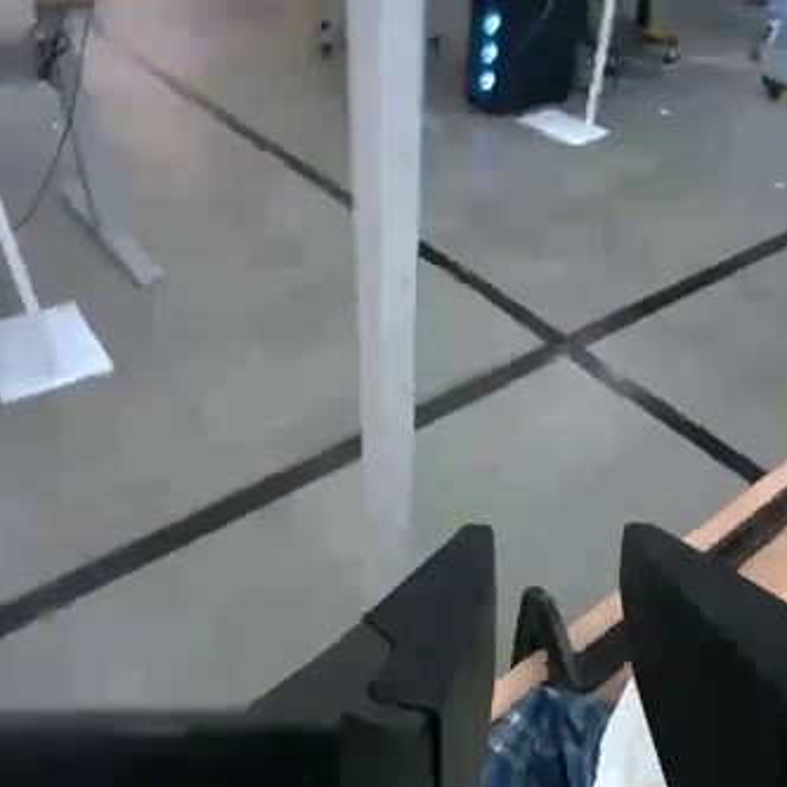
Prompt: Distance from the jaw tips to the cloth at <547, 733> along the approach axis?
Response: Approx. 0.247 m.

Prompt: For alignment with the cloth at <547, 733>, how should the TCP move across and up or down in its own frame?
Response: Right: 0.017 m and down: 0.247 m.

